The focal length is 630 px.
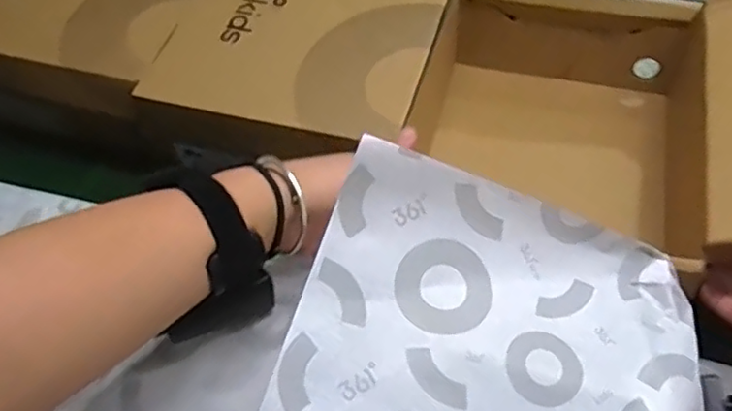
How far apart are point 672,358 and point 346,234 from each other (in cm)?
17.0

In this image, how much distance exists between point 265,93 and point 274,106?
0.016 meters

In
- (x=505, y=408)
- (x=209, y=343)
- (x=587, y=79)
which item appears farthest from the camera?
(x=587, y=79)

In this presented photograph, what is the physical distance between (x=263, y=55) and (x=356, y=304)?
0.327 m

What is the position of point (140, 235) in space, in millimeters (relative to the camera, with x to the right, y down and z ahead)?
(-112, 15, 321)

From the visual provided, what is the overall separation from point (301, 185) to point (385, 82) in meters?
0.189

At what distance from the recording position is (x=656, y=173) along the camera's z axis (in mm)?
582

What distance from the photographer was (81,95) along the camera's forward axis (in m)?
0.569

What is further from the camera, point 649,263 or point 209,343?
point 209,343

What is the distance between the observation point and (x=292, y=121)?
1.722 ft

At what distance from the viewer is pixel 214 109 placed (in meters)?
0.541

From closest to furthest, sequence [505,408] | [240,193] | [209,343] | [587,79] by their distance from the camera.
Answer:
[505,408] → [240,193] → [209,343] → [587,79]

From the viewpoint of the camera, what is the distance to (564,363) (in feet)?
0.969

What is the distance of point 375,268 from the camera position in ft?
1.019

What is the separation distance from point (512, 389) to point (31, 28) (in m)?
0.534

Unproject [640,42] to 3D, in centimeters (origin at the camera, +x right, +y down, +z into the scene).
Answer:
(27.7, -16.5, 61.9)

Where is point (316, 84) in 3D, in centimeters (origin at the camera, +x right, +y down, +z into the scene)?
(-4.2, -10.4, 54.5)

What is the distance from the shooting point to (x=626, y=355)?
300 millimetres

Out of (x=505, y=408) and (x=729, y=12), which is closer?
(x=505, y=408)

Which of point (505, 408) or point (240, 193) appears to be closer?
point (505, 408)

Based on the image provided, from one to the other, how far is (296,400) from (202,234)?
0.111m

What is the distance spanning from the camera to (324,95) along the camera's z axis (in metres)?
0.541

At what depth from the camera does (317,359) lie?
28.8 centimetres
